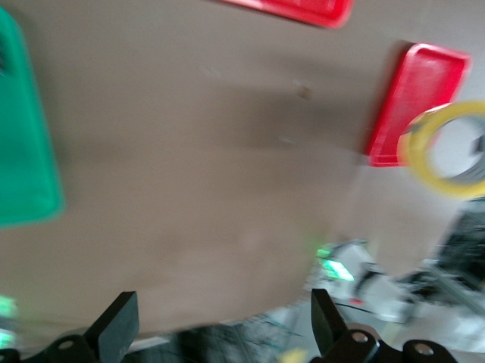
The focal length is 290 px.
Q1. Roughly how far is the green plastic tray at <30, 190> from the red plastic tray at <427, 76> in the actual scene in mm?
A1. 989

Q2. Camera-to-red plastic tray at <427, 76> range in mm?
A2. 817

